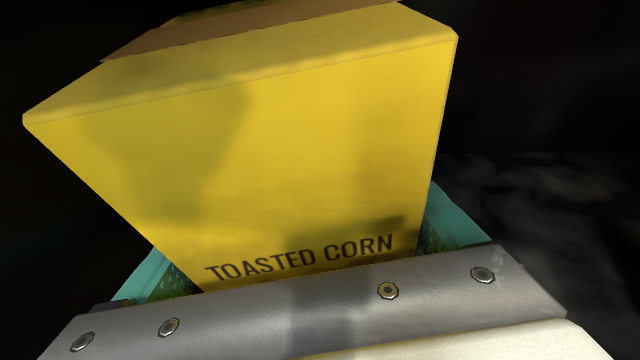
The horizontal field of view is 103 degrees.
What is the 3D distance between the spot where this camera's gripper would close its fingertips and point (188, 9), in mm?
144

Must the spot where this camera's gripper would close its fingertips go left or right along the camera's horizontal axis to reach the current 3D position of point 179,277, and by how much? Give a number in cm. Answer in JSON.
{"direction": "left", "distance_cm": 4.6}

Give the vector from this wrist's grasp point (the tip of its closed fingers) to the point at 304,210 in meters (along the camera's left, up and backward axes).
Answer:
(-0.005, -0.002, 0.068)

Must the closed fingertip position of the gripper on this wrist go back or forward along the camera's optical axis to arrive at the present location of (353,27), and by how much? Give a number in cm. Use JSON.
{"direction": "back", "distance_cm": 8.7}

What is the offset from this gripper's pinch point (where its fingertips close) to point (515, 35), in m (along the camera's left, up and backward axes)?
(-0.180, 0.134, -0.070)

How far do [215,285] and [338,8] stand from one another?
0.118 m

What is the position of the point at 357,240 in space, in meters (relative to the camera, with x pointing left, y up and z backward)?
(-0.015, -0.024, -0.099)

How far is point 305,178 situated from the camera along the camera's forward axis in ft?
0.245

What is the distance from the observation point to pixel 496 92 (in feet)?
0.847

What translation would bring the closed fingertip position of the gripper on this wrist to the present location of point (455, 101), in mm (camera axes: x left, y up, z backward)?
(-155, 91, -120)

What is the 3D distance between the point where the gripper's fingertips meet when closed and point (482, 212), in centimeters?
19.8

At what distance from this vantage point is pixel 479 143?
302 millimetres

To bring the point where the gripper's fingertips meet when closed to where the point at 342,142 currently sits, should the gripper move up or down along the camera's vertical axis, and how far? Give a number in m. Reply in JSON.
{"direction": "up", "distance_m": 0.018}

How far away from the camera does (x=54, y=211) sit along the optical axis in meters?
0.101

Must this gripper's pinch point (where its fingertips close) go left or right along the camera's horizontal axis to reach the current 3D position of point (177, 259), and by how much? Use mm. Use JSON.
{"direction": "left", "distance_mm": 43}

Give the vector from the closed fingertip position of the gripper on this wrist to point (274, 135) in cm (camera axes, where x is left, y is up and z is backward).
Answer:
(0.1, 1.9, 8.8)

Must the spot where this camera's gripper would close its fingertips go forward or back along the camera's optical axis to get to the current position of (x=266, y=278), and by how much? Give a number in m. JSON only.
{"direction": "back", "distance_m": 0.041}

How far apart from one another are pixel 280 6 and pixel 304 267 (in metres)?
0.109

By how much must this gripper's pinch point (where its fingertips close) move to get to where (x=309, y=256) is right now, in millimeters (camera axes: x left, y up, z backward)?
(-6, -23, 49)

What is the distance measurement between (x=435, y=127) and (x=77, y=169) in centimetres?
9.3
